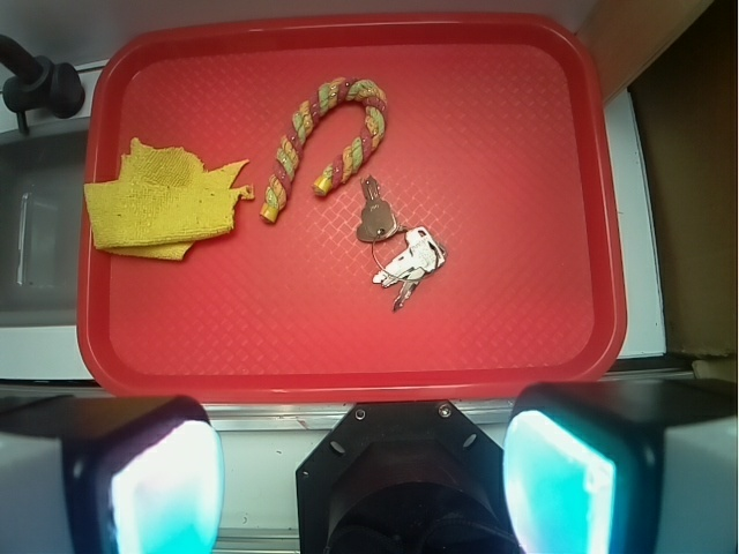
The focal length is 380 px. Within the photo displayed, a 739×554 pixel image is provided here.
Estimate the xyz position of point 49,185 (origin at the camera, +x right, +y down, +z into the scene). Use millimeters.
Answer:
(-292, -94, 347)

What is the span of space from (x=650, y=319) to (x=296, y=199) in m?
0.327

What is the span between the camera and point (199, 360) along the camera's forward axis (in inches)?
12.23

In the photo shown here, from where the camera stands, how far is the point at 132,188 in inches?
12.63

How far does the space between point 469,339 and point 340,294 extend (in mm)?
111

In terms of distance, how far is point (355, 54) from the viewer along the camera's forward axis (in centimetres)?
33.2

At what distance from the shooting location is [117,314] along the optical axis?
31.7 centimetres

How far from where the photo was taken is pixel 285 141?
1.041 feet

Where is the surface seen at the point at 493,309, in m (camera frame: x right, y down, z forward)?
(0.116, 0.022, 0.309)

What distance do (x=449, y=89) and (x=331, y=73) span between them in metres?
0.104

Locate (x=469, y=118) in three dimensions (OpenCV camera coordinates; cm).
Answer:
(10.2, -14.2, 32.4)

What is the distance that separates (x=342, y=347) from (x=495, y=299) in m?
0.131

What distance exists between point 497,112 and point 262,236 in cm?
22.8

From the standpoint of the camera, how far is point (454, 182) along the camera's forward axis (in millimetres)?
319

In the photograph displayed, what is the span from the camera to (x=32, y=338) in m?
0.336

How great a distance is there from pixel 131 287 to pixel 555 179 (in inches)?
14.74

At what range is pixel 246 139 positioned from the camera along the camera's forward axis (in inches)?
12.87

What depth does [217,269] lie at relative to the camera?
31.8cm
